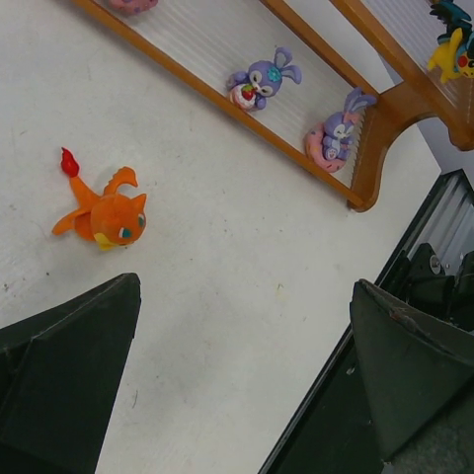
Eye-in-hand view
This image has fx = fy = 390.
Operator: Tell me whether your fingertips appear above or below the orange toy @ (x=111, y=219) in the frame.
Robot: Below
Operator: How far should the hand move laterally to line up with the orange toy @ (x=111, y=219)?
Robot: Left: 9.7 centimetres
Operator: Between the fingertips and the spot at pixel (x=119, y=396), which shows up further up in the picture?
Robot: The fingertips
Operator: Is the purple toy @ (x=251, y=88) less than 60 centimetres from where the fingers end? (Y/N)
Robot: Y
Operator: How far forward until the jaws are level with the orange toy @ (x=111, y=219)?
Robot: ~9.8 centimetres
